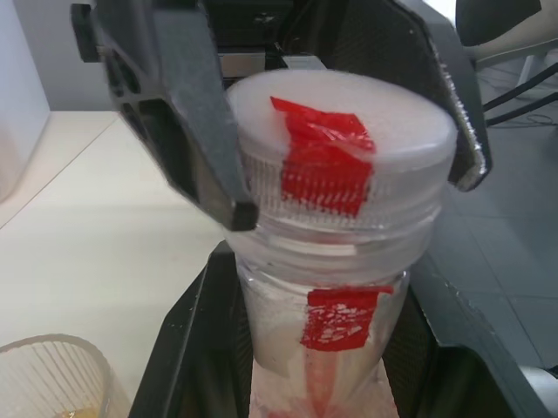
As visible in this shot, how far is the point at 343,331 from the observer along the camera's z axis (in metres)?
0.057

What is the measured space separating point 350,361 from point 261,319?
1.9cm

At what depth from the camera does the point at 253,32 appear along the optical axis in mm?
96

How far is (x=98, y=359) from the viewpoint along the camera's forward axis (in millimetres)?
138

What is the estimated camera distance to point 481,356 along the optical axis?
0.053 meters

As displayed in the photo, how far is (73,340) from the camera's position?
14.4 centimetres

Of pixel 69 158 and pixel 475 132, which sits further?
pixel 69 158

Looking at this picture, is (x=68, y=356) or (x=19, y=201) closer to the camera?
(x=68, y=356)

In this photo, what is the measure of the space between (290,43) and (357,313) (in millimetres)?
79

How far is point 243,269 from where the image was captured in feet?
0.188

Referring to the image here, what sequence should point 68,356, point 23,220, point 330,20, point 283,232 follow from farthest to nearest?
point 23,220 > point 68,356 > point 330,20 > point 283,232

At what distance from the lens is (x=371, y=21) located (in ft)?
0.237

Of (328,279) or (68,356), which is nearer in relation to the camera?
(328,279)

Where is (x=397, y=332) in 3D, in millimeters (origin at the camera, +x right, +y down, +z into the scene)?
(22, 23, 62)

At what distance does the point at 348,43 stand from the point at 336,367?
0.072m

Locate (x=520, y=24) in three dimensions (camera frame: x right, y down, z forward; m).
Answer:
(0.131, -0.099, 0.185)

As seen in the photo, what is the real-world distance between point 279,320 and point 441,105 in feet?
0.147

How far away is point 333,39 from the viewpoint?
3.47 inches

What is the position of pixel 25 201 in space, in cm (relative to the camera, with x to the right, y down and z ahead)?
(-28.4, -0.7, 38.6)

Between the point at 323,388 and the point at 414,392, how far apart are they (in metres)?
0.018

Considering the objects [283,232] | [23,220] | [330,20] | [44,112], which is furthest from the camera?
[44,112]

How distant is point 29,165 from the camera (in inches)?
17.87
